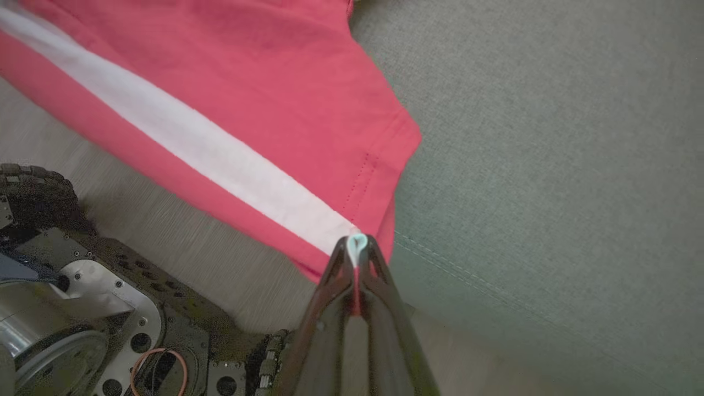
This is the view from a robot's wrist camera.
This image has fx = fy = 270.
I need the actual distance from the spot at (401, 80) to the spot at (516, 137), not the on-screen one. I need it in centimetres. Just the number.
9.1
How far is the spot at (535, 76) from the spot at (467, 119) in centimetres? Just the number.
6.4
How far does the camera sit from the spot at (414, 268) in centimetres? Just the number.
19.9
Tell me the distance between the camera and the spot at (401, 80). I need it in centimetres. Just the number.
18.9
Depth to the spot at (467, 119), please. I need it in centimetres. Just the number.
19.1
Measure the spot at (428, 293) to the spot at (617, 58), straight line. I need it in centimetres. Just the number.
24.3
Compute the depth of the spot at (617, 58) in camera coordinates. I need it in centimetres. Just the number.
20.8
